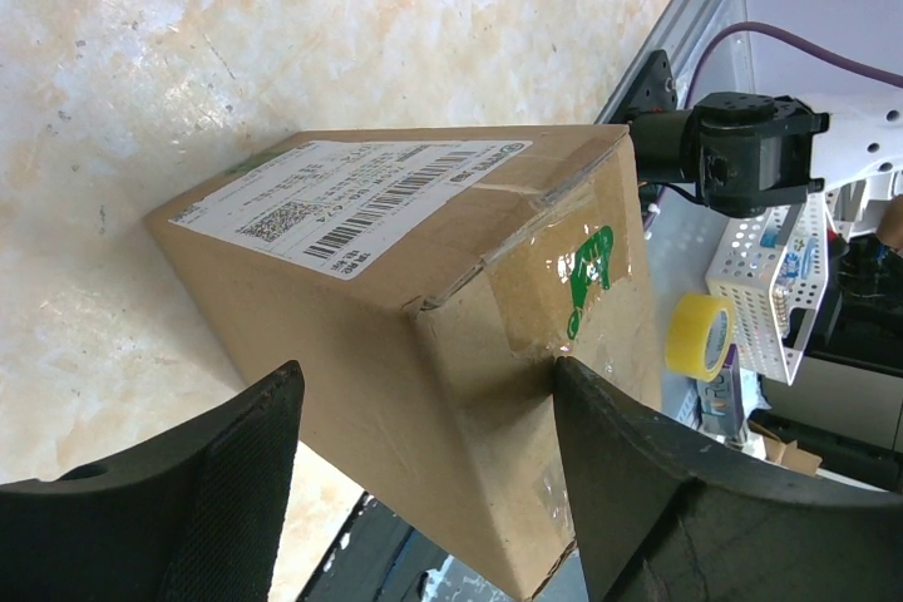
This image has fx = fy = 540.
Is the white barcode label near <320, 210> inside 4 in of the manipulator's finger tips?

yes

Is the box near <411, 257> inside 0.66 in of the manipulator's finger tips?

no

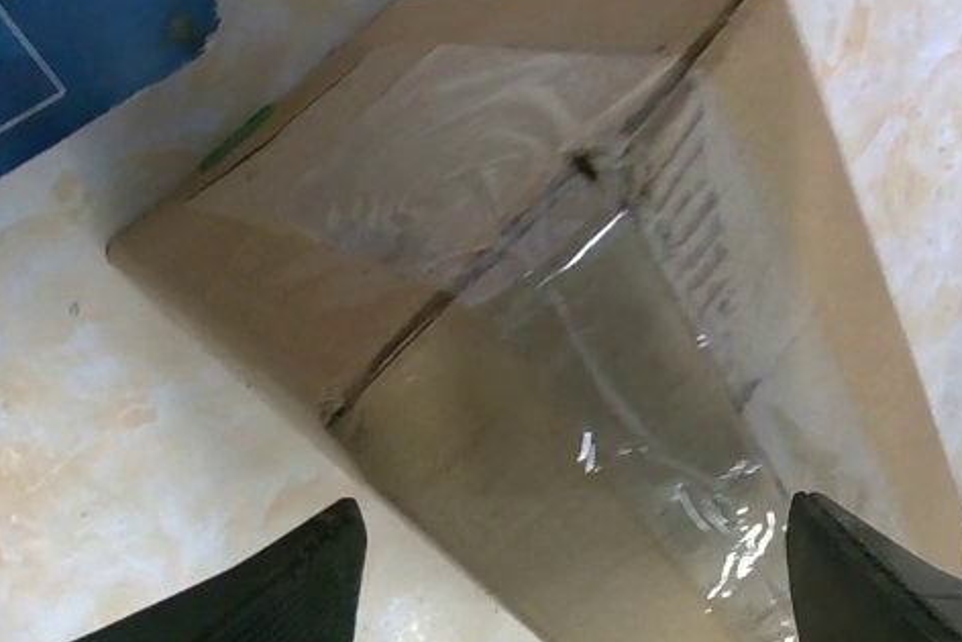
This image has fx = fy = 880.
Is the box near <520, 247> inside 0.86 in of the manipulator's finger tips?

no

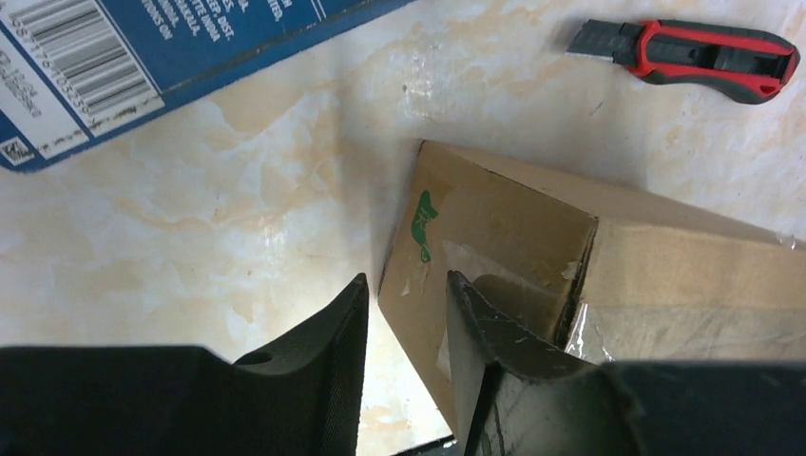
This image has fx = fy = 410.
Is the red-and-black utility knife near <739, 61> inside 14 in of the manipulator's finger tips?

yes

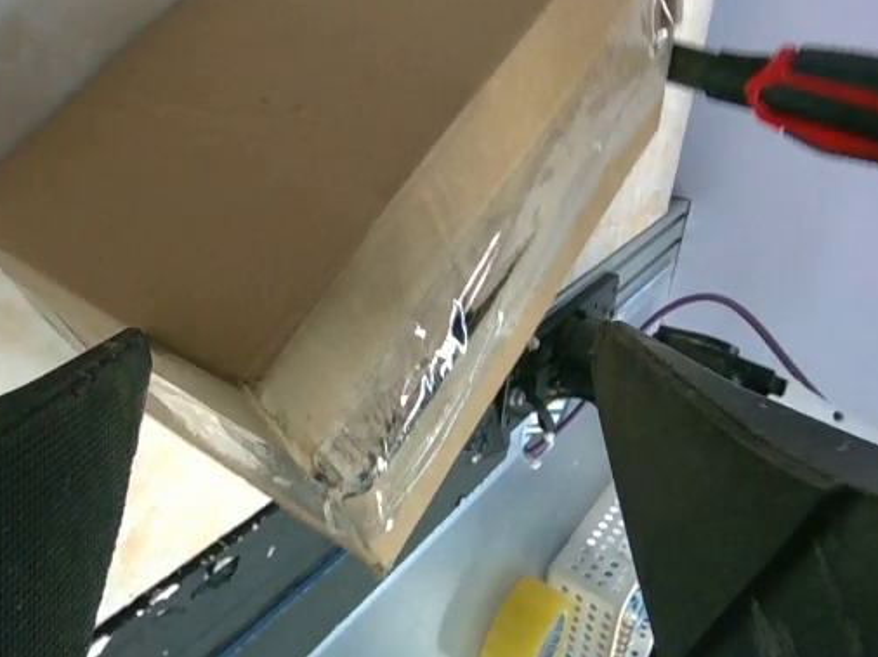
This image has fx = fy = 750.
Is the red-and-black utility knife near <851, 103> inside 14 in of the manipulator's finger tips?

yes

